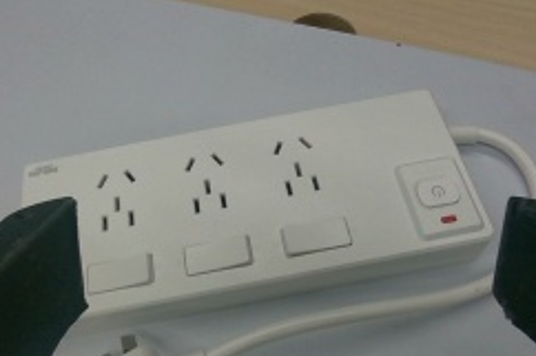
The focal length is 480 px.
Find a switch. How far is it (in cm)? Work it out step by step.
Position in the image: (218, 255)
Endpoints: (187, 261), (248, 249)
Size in the image = √((248 - 187)² + (261 - 249)²) = 62 px
Actual size ≈ 2.7 cm
Distance from the camera = focal length · actual size / size in the image = 480 · 2.7 / 62 = 20.9 cm
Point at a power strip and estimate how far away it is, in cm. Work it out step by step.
Position in the image: (311, 200)
Endpoints: (240, 124), (272, 295)
Size in the image = √((272 - 240)² + (295 - 124)²) = 174 px
Actual size ≈ 8.7 cm
Distance from the camera = focal length · actual size / size in the image = 480 · 8.7 / 174 = 24.0 cm
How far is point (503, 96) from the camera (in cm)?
26.9
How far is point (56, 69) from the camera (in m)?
0.312
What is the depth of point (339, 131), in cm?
23.8
